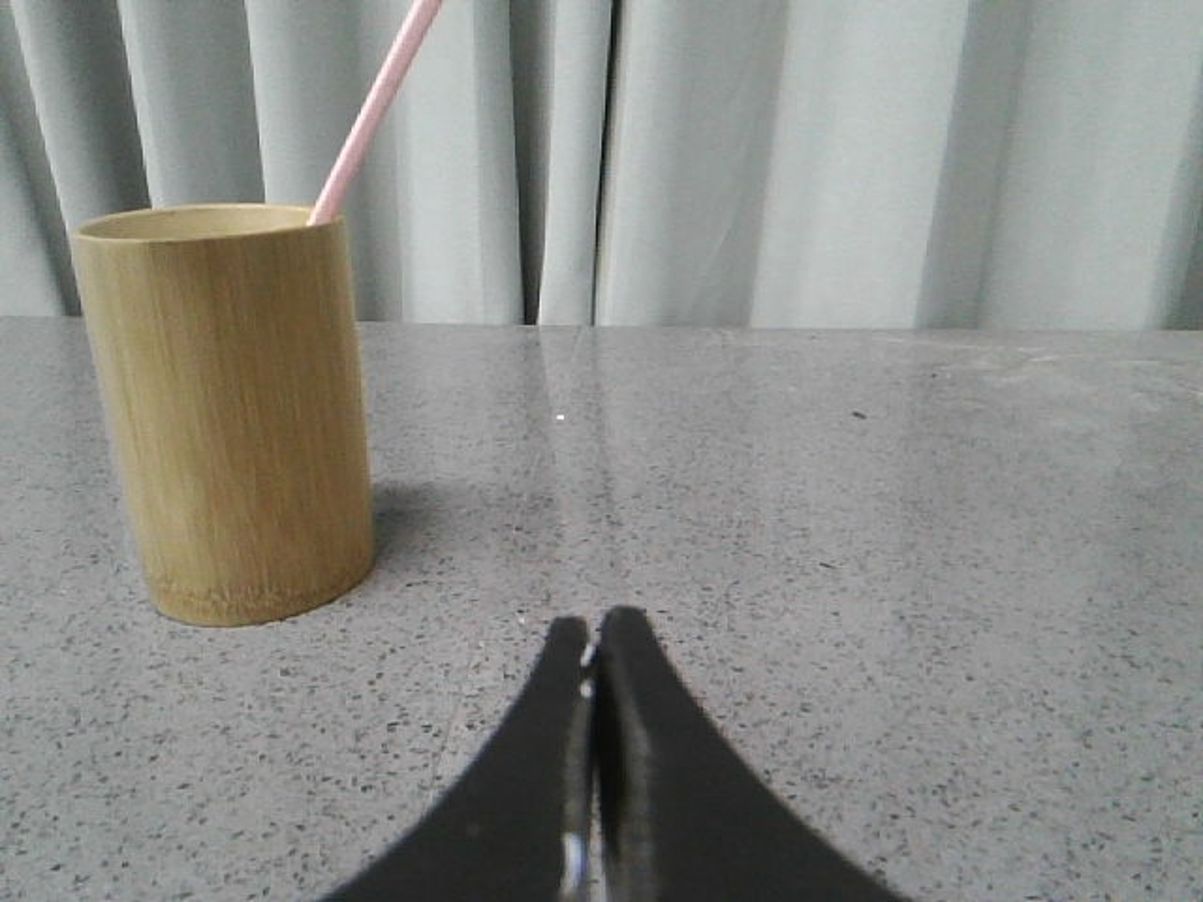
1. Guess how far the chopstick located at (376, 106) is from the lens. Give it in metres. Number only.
0.304
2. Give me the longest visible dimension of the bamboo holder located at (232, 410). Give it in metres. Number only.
0.147
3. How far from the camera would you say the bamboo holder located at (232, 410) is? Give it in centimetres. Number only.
28.2
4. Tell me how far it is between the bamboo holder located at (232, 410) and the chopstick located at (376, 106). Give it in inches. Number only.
4.3
